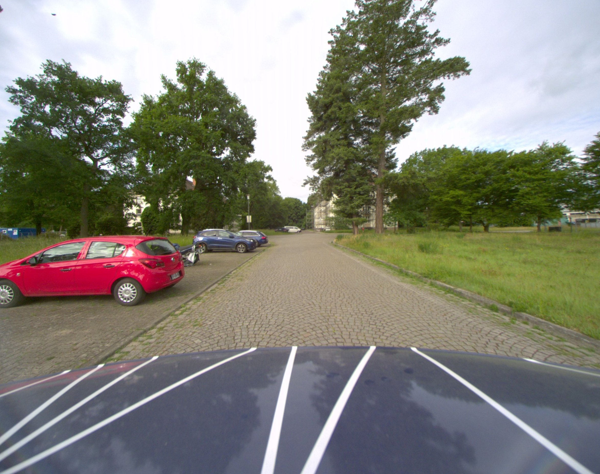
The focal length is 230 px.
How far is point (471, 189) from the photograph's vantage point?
30.2m

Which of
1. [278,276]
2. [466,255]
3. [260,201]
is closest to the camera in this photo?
[278,276]

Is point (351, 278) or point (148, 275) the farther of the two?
point (351, 278)

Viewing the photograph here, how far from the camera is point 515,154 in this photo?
2776 centimetres

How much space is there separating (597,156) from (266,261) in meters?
29.1

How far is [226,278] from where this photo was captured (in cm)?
813

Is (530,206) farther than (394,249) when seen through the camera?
Yes

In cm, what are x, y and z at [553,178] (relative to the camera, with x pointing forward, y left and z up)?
(2408, -2582, 596)

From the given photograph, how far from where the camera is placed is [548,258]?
9625 mm

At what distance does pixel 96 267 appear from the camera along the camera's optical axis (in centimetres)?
475

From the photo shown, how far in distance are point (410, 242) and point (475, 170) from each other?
2249 cm

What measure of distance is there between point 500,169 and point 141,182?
43335 mm

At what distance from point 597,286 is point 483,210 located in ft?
96.7

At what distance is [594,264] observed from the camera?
792 centimetres

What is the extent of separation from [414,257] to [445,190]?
92.2ft

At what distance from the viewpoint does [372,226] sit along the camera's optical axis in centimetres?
6224

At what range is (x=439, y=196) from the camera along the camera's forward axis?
104 ft

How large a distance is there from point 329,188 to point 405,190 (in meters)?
8.06

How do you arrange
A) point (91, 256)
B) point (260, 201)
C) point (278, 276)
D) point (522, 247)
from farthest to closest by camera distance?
point (260, 201), point (522, 247), point (278, 276), point (91, 256)

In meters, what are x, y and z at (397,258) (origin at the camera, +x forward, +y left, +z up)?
(10.19, -4.20, -0.91)

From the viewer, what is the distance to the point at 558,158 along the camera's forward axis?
24.1m

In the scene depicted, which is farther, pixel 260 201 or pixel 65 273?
pixel 260 201

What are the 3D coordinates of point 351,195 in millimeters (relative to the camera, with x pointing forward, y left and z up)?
(26000, -5747, 4700)
